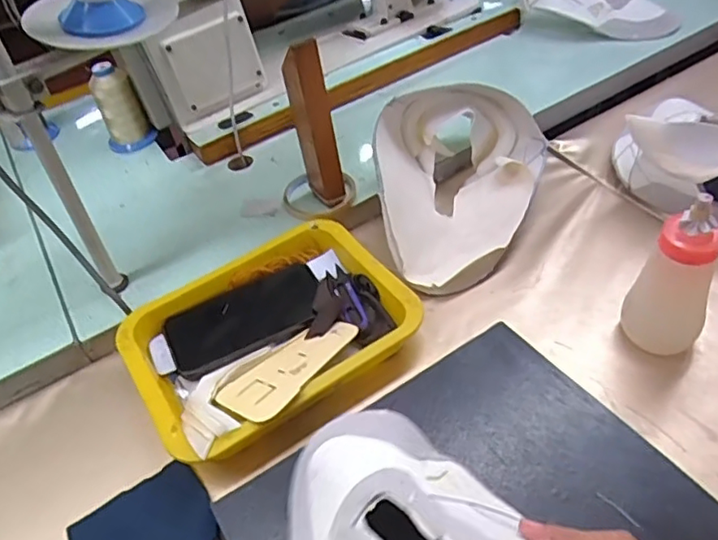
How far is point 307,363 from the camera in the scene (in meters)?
0.541

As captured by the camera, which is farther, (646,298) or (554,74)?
(554,74)

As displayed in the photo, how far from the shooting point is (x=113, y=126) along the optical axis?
823 millimetres

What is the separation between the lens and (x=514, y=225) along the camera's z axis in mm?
639

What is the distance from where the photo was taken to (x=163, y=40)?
0.763 metres

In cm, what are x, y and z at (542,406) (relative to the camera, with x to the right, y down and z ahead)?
(15.1, 11.2, 49.9)

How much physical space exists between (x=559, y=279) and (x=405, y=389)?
0.217 m

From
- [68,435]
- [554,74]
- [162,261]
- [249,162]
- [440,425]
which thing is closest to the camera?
[440,425]

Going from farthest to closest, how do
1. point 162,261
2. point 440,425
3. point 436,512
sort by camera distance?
point 162,261, point 440,425, point 436,512

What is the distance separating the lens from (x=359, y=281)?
61.1cm

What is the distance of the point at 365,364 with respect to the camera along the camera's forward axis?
0.528 meters

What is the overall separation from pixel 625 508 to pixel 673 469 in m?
0.052

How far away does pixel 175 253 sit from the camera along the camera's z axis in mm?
691

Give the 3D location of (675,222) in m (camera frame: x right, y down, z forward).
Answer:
(0.247, -0.037, 0.471)

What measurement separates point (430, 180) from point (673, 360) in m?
0.317

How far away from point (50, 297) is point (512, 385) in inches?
18.87

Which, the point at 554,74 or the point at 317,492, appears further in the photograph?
the point at 554,74

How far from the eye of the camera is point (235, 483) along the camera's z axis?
49.9 centimetres

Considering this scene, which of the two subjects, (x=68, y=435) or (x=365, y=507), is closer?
(x=365, y=507)

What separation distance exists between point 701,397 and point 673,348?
4.7 cm

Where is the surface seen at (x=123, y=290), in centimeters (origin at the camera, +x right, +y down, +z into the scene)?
(-25.3, 2.2, 65.1)

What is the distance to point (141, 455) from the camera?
0.526 meters

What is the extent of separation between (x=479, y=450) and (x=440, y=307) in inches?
6.54
